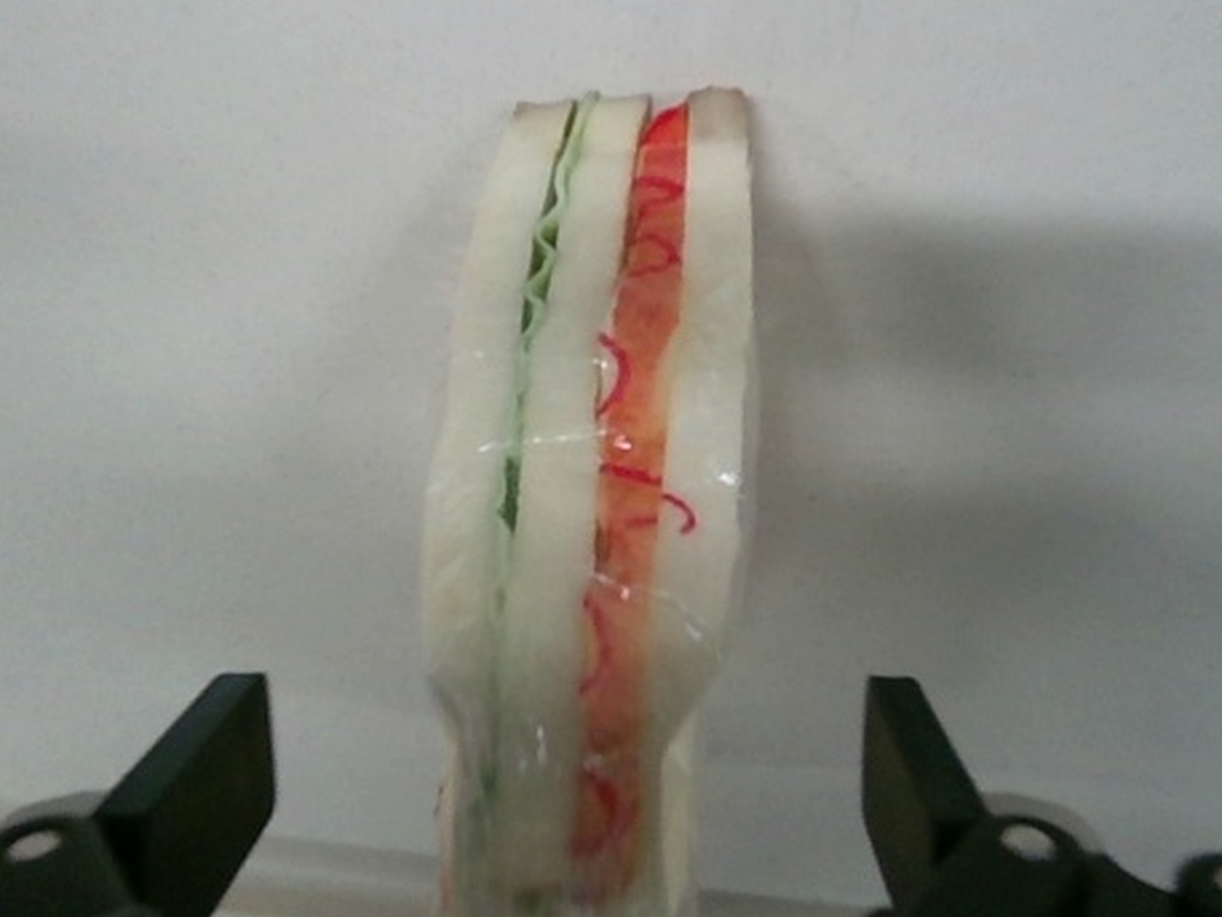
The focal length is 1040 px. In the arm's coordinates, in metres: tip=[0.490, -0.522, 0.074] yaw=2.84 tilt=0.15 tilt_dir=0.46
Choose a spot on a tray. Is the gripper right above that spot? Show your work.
Tray: pixel (1183, 105)
Where the gripper would land: (577, 693)
Error right in the image ≈ 0.107 m
Error up in the image ≈ 0.088 m
Image right, in the arm's axes = (cos(yaw), sin(yaw)) = (cos(2.84), sin(2.84)) = (-0.955, 0.297)
Image up, in the arm's axes = (-sin(yaw), cos(yaw)) = (-0.297, -0.955)
Move = error right × image right + error up × image up = 0.107 × (-0.955, 0.297) + 0.088 × (-0.297, -0.955) = (-0.128, -0.052) m
New position = tip + move = (0.490, -0.522) + (-0.128, -0.052) = (0.362, -0.574) m
Distance to move = √((-0.128)² + (-0.052)²) = 0.138 m
Lined up (within 0.02 m)? 0.138 ≥ 0.02, so no
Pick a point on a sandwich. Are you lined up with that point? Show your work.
Sandwich: pixel (594, 538)
Where the gripper would land: (577, 693)
Error right in the image ≈ 0.005 m
Error up in the image ≈ 0.032 m
Image right, in the arm's axes = (cos(yaw), sin(yaw)) = (cos(2.84), sin(2.84)) = (-0.955, 0.297)
Image up, in the arm's axes = (-sin(yaw), cos(yaw)) = (-0.297, -0.955)
Move = error right × image right + error up × image up = 0.005 × (-0.955, 0.297) + 0.032 × (-0.297, -0.955) = (-0.014, -0.029) m
New position = tip + move = (0.490, -0.522) + (-0.014, -0.029) = (0.476, -0.551) m
Distance to move = √((-0.014)² + (-0.029)²) = 0.032 m
Lined up (within 0.02 m)? 0.032 ≥ 0.02, so no
